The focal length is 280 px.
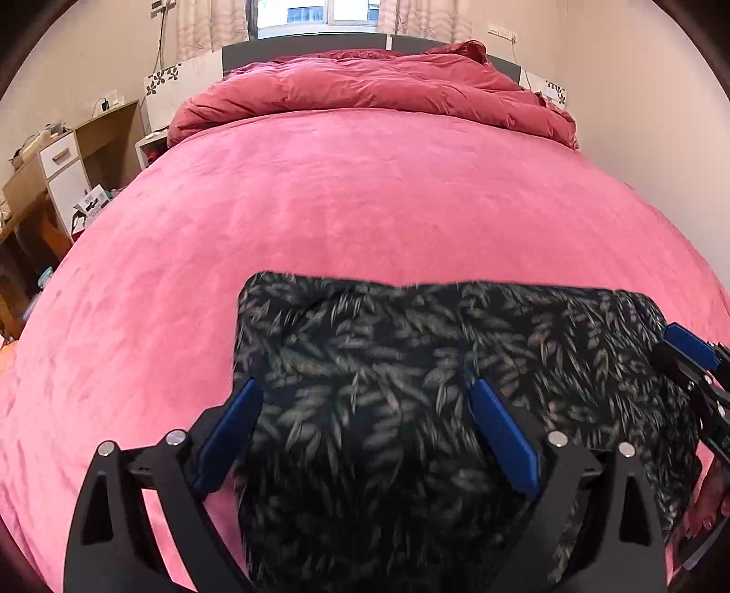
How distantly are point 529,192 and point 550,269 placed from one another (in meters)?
0.208

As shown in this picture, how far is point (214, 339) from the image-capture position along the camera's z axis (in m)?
0.163

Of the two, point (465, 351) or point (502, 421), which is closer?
point (502, 421)

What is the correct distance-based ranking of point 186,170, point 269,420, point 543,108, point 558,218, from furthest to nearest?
point 543,108 > point 186,170 > point 558,218 > point 269,420

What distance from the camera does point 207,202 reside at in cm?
29.0

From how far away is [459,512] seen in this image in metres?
0.080

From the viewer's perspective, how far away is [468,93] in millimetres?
751

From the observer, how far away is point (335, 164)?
36.2 centimetres

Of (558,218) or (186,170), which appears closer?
(558,218)

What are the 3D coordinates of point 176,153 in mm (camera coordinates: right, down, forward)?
(-456, -372, 496)

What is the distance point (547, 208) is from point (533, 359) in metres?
0.326

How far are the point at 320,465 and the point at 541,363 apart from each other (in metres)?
0.109

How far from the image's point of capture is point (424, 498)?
8.5 cm

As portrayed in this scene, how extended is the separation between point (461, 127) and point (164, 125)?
5.294 feet

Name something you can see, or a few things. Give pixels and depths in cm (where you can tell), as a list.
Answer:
- pants (365, 347): 12.2 cm
- wooden desk (55, 164)
- pink bedspread (365, 192): 30.2 cm

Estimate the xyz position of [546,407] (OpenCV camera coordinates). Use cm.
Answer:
(8.5, 4.7, 10.3)

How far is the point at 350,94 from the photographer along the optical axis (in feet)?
2.294

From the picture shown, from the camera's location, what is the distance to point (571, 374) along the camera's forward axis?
0.362ft
